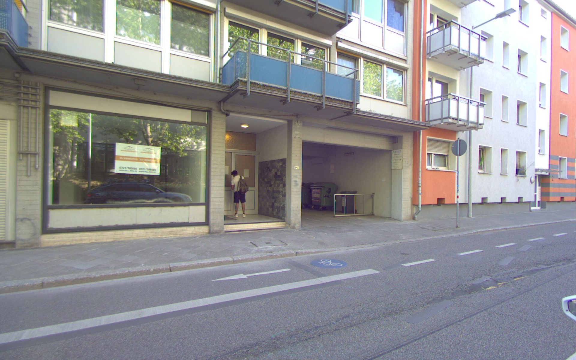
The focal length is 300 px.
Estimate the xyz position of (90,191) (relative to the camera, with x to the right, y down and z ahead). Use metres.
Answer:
(-12.43, 0.58, 18.38)

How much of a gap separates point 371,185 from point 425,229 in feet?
12.9

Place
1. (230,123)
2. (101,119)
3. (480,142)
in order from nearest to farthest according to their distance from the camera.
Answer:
1. (101,119)
2. (230,123)
3. (480,142)

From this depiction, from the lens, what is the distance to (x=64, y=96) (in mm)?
6581

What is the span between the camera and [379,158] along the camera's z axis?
13305 millimetres

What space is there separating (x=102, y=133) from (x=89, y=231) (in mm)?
7761

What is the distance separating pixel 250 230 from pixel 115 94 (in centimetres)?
478

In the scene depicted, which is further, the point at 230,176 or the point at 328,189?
the point at 328,189

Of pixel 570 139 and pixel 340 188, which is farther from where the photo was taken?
pixel 570 139

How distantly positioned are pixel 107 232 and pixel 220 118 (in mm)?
3926

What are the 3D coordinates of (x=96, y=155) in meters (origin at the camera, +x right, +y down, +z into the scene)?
(-12.15, -1.59, 18.56)

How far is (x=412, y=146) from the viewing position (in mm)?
12360

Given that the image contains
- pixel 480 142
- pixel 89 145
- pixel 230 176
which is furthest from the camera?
pixel 89 145

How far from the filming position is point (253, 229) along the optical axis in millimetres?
8643

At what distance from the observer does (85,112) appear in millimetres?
7043

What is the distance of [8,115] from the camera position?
20.1 ft

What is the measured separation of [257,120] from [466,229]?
26.4 feet

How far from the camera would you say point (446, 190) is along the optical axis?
1340 centimetres

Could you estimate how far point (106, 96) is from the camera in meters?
6.94

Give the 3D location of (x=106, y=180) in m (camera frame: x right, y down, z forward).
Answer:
(-11.73, -0.08, 18.82)

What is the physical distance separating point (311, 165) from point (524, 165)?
12370 mm

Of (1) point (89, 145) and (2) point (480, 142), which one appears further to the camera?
(1) point (89, 145)

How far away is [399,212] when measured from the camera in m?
12.1
